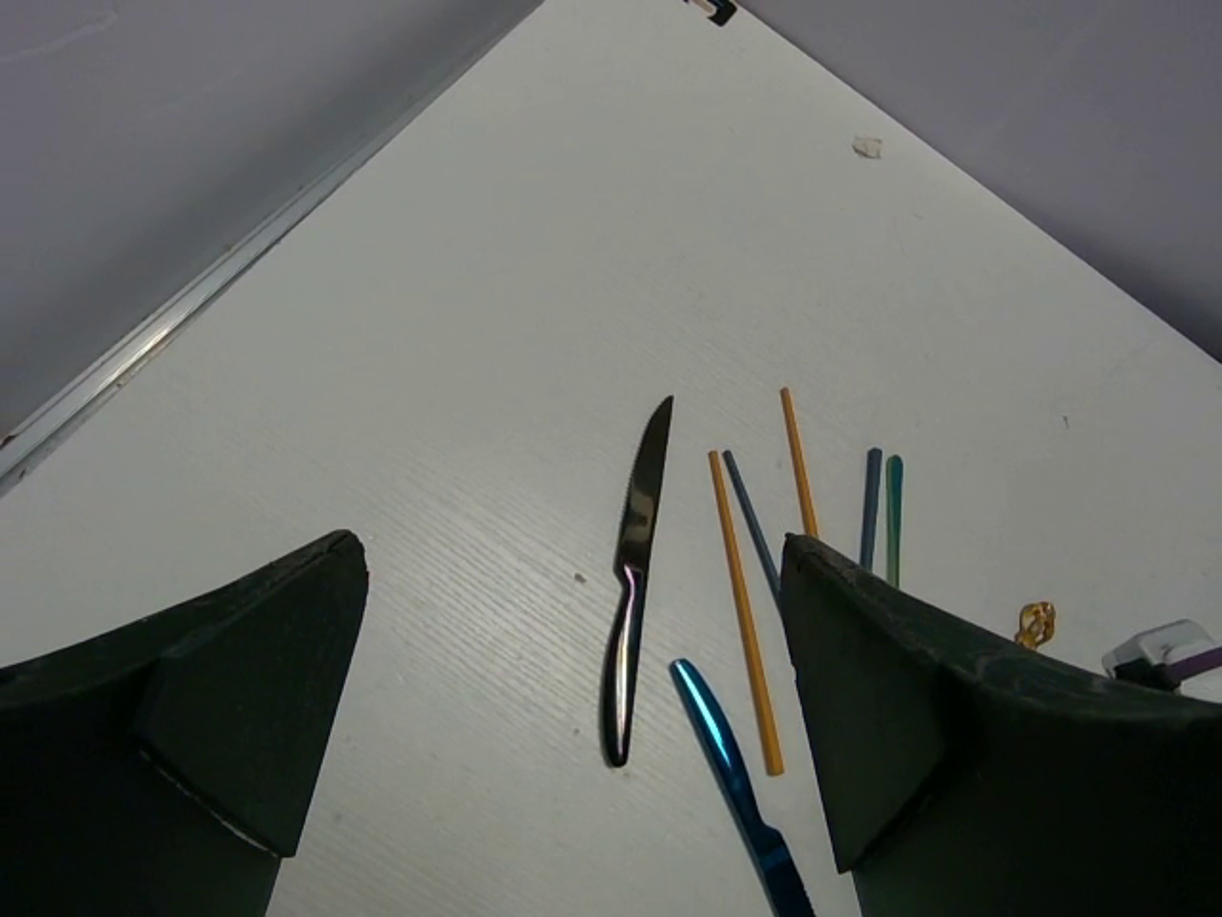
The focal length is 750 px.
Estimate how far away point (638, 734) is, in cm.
39.5
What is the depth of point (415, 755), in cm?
36.2
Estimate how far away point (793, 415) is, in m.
0.49
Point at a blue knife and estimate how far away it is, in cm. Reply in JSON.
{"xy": [778, 874], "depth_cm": 38.9}
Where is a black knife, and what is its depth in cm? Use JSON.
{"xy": [642, 497], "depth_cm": 43.9}
